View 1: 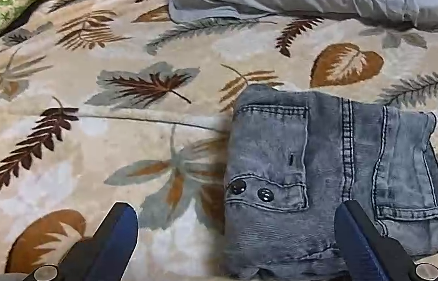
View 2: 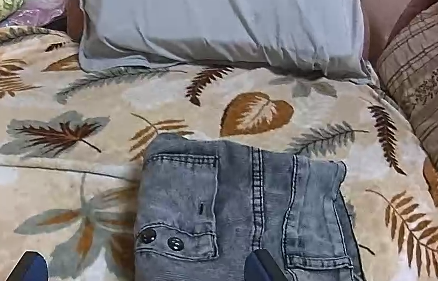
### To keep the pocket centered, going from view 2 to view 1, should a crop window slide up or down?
Up

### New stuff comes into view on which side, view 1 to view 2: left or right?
Right

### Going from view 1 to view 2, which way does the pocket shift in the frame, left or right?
Left

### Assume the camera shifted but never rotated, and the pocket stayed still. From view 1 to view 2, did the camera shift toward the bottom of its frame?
No

